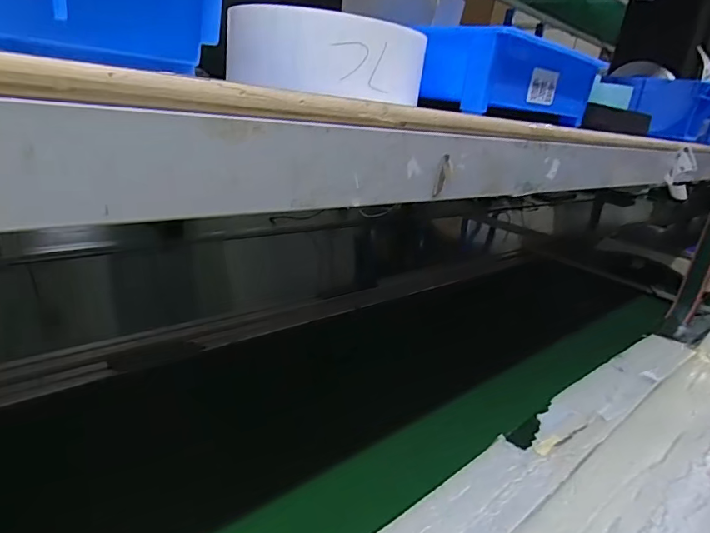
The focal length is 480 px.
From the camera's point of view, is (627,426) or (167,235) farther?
(167,235)

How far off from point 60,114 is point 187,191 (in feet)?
0.196

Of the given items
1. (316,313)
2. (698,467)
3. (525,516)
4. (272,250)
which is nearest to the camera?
(525,516)

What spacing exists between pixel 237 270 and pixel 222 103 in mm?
2528

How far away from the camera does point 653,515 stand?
568 mm

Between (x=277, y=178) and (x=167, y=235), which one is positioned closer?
(x=277, y=178)

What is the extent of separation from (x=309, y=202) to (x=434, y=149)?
11.0cm

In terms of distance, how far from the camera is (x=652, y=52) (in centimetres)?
110.6

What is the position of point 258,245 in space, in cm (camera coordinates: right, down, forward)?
(-53.1, -11.7, 263.0)

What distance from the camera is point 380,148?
0.989 ft

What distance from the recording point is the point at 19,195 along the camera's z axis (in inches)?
7.20

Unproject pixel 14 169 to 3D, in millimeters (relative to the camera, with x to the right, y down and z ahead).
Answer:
(-128, -36, 179)

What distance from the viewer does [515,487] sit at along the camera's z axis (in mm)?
569

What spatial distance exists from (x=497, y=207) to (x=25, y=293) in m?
2.101

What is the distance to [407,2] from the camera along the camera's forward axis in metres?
1.532

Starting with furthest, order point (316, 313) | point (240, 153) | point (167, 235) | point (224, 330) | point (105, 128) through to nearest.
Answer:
point (167, 235), point (316, 313), point (224, 330), point (240, 153), point (105, 128)

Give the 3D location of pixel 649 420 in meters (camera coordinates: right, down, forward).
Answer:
(0.464, 0.244, 0.752)

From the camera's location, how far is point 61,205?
19.4 cm

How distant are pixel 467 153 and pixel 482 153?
0.022 metres

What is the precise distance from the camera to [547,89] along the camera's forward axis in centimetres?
45.7

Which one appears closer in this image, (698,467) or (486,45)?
(486,45)

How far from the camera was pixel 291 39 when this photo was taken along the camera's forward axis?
336 mm

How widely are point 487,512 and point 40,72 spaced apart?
0.561 meters
